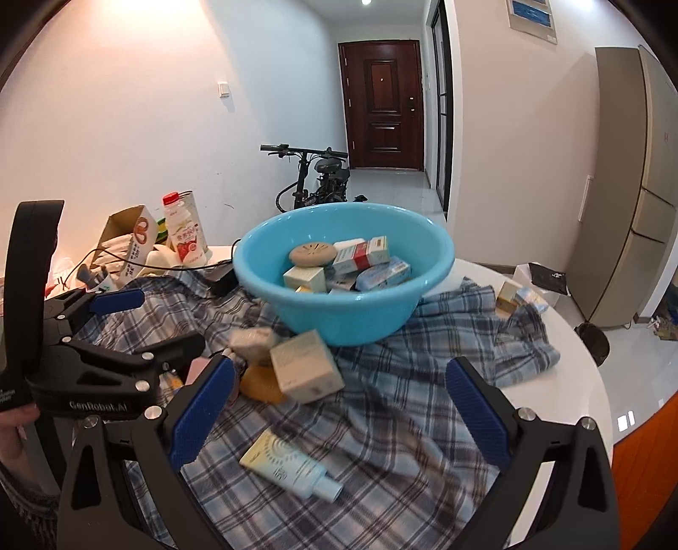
The checked cloth seen at (403,381) from the point at (497,245), distance in millimetres?
around 1555 mm

whats closer to the camera the point at (347,207) or the checked cloth seen at (403,381)
the checked cloth seen at (403,381)

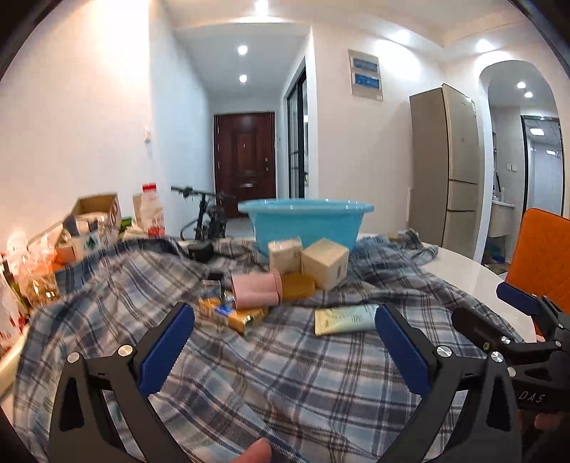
The point at (429,353) from the pink roll seen at (255,292), distance in millimetres?
around 237 mm

whats closer to the camera the pink roll seen at (255,292) or the point at (250,154)
the pink roll seen at (255,292)

